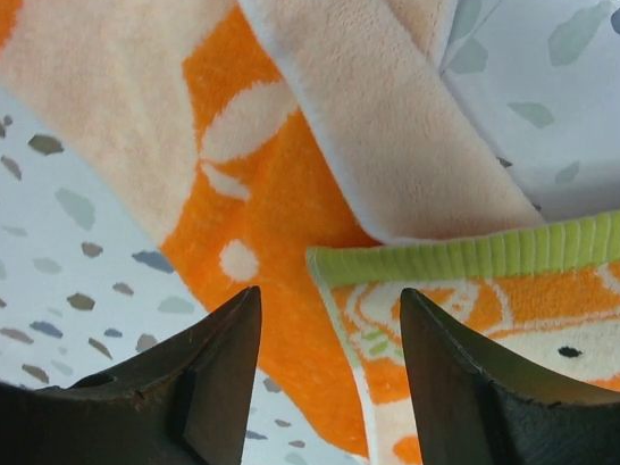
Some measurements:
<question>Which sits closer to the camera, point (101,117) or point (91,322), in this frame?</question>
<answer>Point (101,117).</answer>
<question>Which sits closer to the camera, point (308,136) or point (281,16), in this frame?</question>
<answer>Point (281,16).</answer>
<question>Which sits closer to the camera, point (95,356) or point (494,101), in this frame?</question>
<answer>Point (494,101).</answer>
